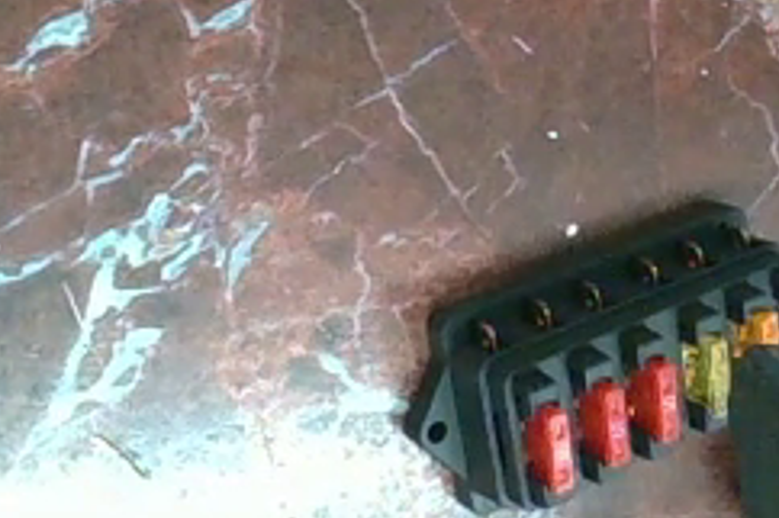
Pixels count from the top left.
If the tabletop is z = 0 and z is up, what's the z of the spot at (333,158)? 0.000 m
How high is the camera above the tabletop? 0.244 m
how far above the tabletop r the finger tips 0.113 m
